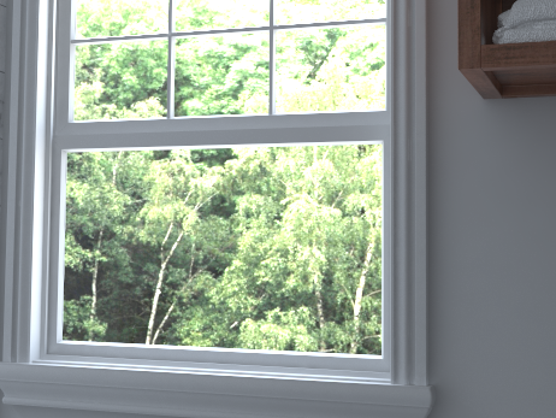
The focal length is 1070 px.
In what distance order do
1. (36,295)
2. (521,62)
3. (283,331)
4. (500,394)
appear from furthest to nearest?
(283,331), (36,295), (500,394), (521,62)

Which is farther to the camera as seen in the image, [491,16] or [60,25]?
[60,25]

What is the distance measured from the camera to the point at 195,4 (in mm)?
15709

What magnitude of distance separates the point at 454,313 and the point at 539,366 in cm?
19

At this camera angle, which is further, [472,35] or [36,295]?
[36,295]

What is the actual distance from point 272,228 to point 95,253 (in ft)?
8.18

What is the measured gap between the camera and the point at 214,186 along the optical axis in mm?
15001

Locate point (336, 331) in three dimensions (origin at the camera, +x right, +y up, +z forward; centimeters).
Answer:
(77, -164, 1444)

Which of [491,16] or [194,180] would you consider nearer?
[491,16]

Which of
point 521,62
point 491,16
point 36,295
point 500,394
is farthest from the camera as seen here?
point 36,295

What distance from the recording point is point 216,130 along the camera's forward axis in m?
2.41

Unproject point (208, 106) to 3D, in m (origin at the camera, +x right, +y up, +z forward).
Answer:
(-1.00, 1.48, 15.33)

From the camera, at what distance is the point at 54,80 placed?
8.43 ft

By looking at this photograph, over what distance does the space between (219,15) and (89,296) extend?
14.9 ft

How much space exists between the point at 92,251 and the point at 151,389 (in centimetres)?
1269

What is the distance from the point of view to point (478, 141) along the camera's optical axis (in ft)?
7.21

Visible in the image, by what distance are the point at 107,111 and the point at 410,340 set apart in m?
13.5

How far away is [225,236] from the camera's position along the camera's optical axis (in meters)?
14.8

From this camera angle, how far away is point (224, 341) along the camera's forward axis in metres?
14.5

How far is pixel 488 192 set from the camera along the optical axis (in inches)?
86.2

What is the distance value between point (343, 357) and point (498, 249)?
401 mm

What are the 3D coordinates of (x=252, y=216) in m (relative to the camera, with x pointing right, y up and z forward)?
(-0.37, -0.10, 14.89)

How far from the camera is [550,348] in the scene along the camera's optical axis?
2138 millimetres
